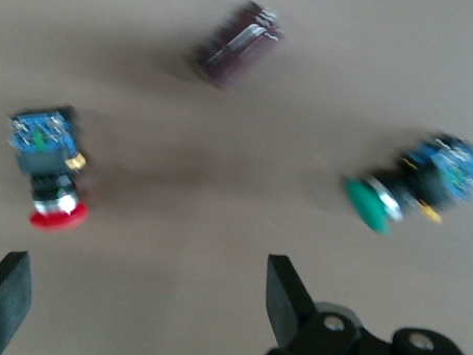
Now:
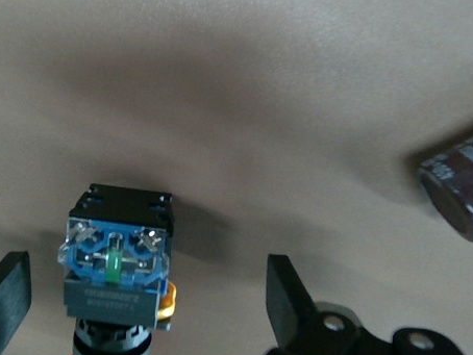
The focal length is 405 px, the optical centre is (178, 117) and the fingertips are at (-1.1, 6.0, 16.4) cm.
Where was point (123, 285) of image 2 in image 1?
[46, 151]
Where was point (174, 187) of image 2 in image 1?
[71, 102]
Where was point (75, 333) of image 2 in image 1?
[31, 188]
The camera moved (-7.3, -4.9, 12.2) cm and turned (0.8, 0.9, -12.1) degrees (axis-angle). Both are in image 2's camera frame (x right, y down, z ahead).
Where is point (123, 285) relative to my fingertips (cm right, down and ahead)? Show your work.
Same point in image 1: (46, 151)
Lens distortion: small
With the camera's turn undone = (46, 151) rotated by (-0.8, -0.9, 12.1) degrees = (34, 128)
Shift in y = 128 - 285 = -157 px
Pixels from centre = 128 - 117 = 11 px
Depth = (focal length · move down - pixels from centre · move ahead) / shift = (405 · (-4.9) - 11 · 12.2) / (-157) = (-1984.5 - 134.2) / (-157) = -2118.7 / (-157) = 13.5 cm
Right of the camera = (x - centre x) · depth / focal length = (123 - 178) · 13.5 / 405 = -1.8 cm
Down from the camera = (y - centre y) · depth / focal length = (285 - 117) · 13.5 / 405 = 5.6 cm
Offset = (right, down, depth) - fingertips = (-1.8, 5.6, 13.5) - (-1.1, 6.0, 16.4) = (-0.7, -0.4, -2.9) cm
Would closing now pinch that exact spot? maybe
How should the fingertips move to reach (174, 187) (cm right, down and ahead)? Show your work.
Same point in image 1: (71, 102)
Lens distortion: small
With the camera's turn undone = (71, 102) rotated by (-0.8, -0.9, 12.1) degrees = (69, 85)
Shift in x = 69 - 174 = -105 px
Pixels from centre = 69 - 178 = -109 px
Depth = (focal length · move right - pixels from centre · move ahead) / shift = (405 · (-7.3) - (-109) · 12.2) / (-105) = (-2956.5 - (-1329.8)) / (-105) = -1626.7 / (-105) = 15.5 cm
Right of the camera = (x - centre x) · depth / focal length = (174 - 178) · 15.5 / 405 = -0.2 cm
Down from the camera = (y - centre y) · depth / focal length = (187 - 117) · 15.5 / 405 = 2.7 cm
Offset = (right, down, depth) - fingertips = (-0.2, 2.7, 15.5) - (-1.1, 6.0, 16.4) = (0.9, -3.3, -0.9) cm
Would closing now pinch that exact spot? no
